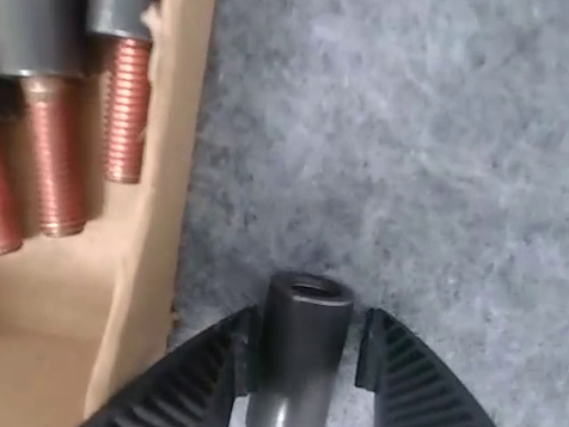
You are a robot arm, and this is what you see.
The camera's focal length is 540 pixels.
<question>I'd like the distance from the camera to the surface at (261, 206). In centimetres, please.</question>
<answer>13cm.</answer>
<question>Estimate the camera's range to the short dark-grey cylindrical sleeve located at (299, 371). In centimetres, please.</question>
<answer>11cm.</answer>
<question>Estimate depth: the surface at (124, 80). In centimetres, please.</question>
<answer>11cm.</answer>
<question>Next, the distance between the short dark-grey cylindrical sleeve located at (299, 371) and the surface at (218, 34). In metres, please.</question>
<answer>0.08m.</answer>
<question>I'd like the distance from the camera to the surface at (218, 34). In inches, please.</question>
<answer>5in.</answer>
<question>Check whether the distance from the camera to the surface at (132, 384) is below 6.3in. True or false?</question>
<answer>True.</answer>
